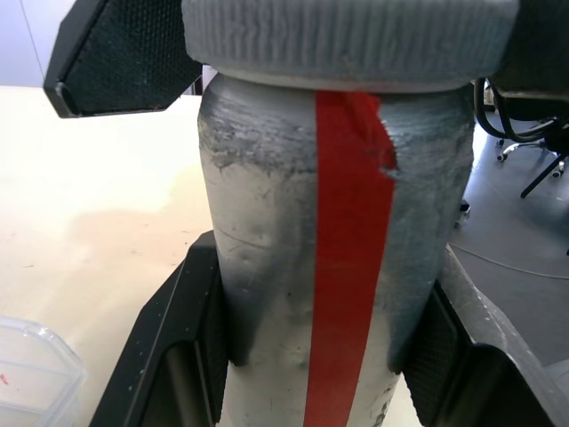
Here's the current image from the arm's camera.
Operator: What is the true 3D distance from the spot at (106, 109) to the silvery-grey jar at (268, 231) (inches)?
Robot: 1.4 in
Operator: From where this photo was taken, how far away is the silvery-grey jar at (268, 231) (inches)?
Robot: 2.2 in
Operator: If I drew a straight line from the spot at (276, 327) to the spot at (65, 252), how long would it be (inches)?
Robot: 8.6 in
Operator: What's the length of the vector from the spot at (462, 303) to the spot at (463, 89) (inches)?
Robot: 1.4 in
